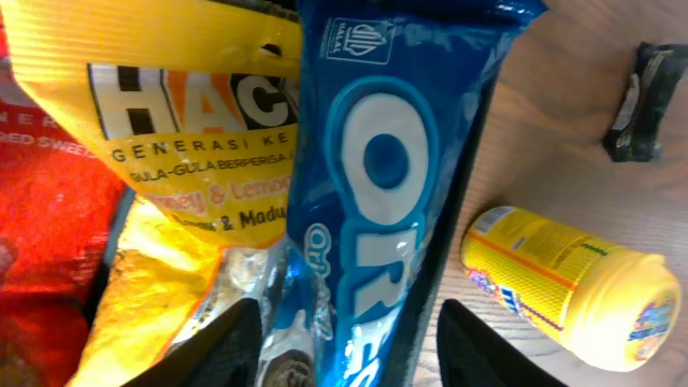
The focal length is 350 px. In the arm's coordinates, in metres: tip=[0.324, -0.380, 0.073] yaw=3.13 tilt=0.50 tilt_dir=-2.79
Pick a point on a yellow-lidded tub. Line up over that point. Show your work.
Yellow-lidded tub: at (593, 290)
Where the gripper would land: (343, 317)
Error right in the image ≈ 0.118 m
Error up in the image ≈ -0.023 m (measured in the arm's xy plane; from this camera angle, the point appears above the landing spot)
Image right, in the arm's axes = (cos(yaw), sin(yaw)) = (cos(3.13), sin(3.13)) = (-1.000, 0.012)
Image up, in the arm's axes = (-sin(yaw), cos(yaw)) = (-0.012, -1.000)
Move = error right * image right + error up * image up = 0.118 * (-1.000, 0.012) + (-0.023) * (-0.012, -1.000) = (-0.118, 0.024) m
New position = tip + move = (0.324, -0.380) + (-0.118, 0.024) = (0.206, -0.356) m
Length of the move = sqrt((-0.118)^2 + 0.024^2) = 0.120 m
Lined up already (within 0.02 m)? 0.120 >= 0.02, so no
